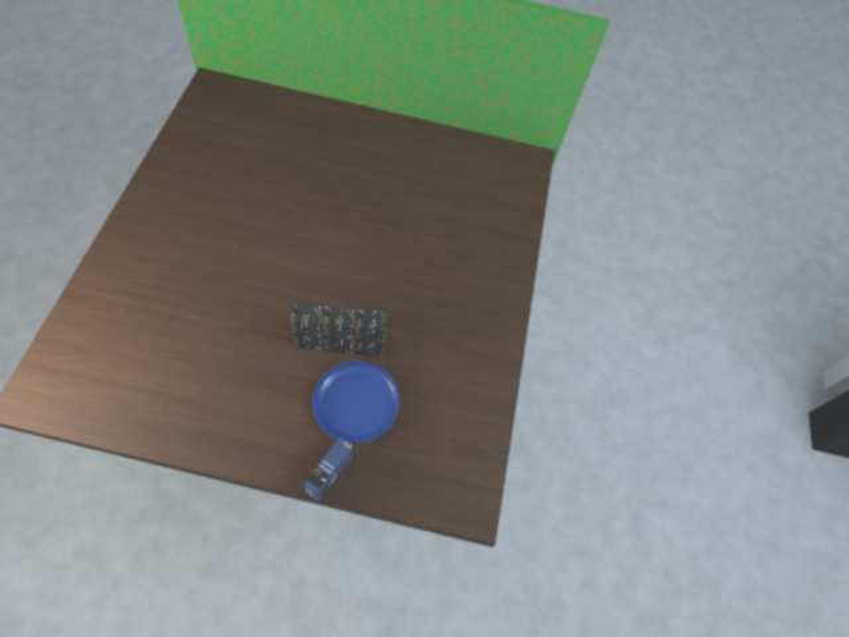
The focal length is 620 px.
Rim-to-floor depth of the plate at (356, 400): 0.016 m
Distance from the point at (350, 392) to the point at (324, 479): 0.196 m
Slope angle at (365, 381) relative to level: 1 deg
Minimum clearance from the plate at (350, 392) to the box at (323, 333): 0.023 m
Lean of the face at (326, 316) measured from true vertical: 89 deg
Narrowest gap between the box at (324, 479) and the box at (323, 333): 0.189 m
